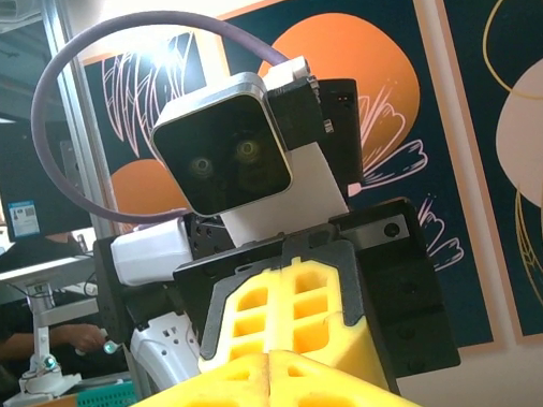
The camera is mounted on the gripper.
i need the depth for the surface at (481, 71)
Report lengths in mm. Approx. 655 millimeters.
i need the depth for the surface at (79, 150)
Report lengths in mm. Approx. 723 millimeters.
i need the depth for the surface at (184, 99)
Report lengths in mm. Approx. 165 millimeters.
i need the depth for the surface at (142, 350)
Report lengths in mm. Approx. 451 millimeters.
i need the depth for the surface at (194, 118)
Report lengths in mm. Approx. 152 millimeters.
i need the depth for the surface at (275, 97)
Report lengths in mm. Approx. 151 millimeters.
